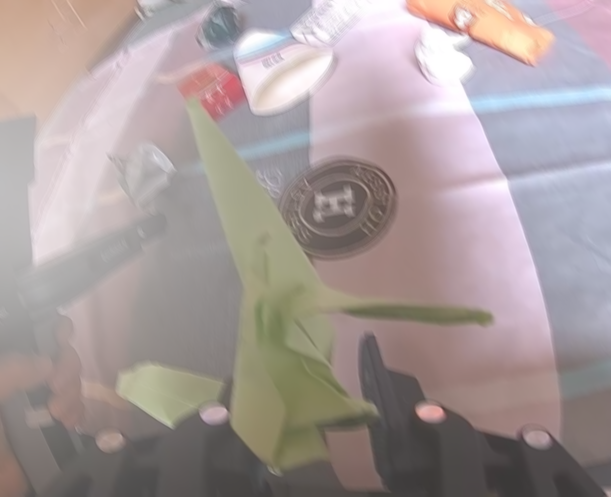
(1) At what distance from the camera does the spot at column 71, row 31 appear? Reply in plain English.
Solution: Approximately 597 mm.
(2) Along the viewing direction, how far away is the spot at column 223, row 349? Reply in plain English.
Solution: Depth: 224 mm.
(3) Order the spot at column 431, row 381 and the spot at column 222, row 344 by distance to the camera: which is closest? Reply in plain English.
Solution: The spot at column 431, row 381, it seems.
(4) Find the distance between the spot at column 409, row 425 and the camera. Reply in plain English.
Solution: Its depth is about 74 mm.
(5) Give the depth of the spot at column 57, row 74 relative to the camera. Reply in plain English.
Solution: Somewhere near 582 mm.
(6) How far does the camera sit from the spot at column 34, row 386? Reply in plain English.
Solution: 140 mm or so.
